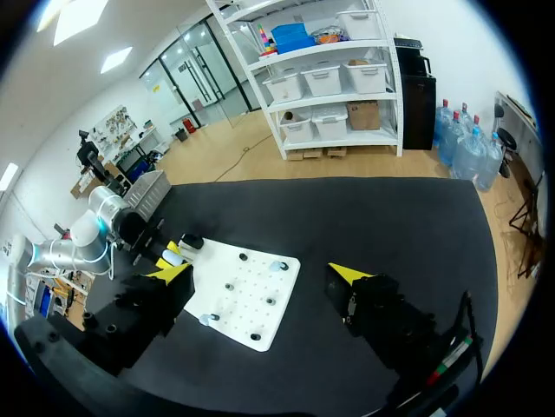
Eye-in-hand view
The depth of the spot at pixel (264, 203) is 0.41 m.
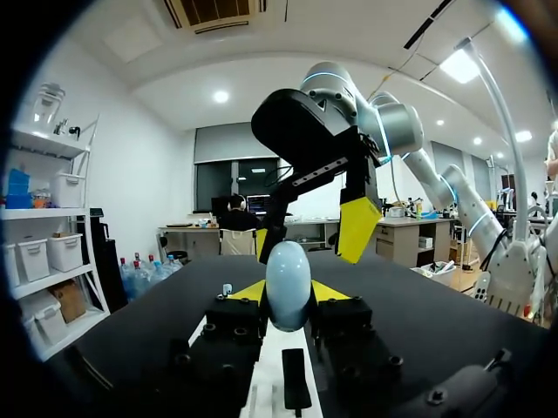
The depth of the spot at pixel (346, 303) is 0.08 m.
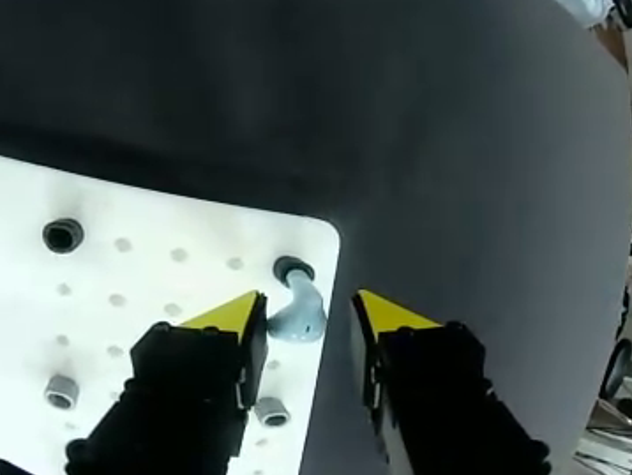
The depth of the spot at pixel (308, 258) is 0.14 m.
